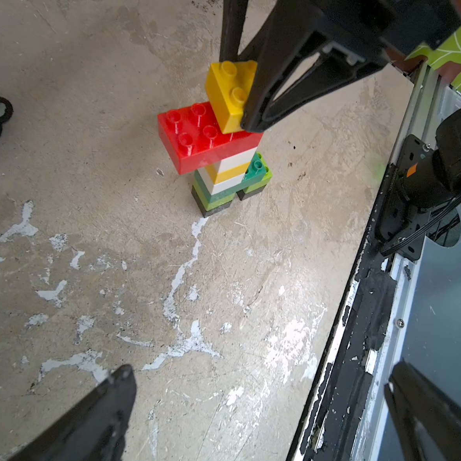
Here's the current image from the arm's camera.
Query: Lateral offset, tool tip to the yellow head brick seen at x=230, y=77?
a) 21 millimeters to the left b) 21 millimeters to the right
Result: a)
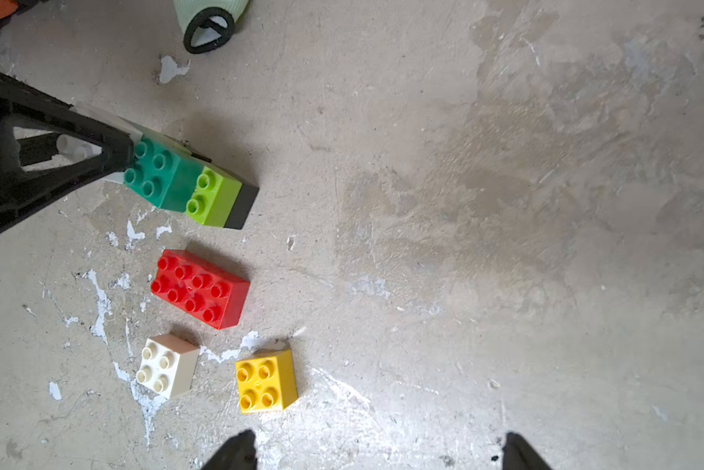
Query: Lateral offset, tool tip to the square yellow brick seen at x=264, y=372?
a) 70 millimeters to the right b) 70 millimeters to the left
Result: b)
